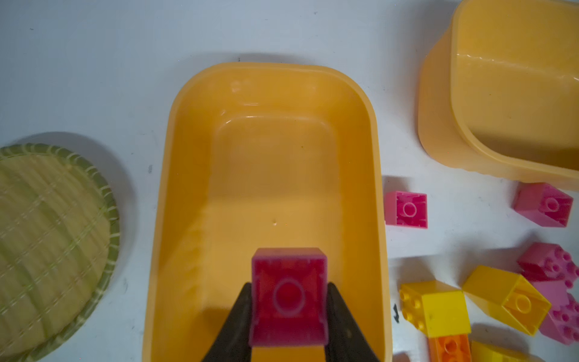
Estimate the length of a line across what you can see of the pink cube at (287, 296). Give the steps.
Physical span ≈ 3.0 cm
Edges: (252, 297), (326, 296)
Apparent span = sqrt((326 - 252)^2 + (297 - 296)^2) = 74 px
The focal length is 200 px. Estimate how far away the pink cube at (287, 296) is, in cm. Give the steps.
Depth = focal length * physical span / apparent span = 200 * 3.0 / 74 = 8.1 cm
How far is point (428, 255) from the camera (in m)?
0.213
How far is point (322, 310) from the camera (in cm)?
8.1
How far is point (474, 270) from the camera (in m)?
0.212
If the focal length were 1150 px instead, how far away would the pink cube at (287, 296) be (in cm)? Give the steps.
Depth = focal length * physical span / apparent span = 1150 * 3.0 / 74 = 46.6 cm
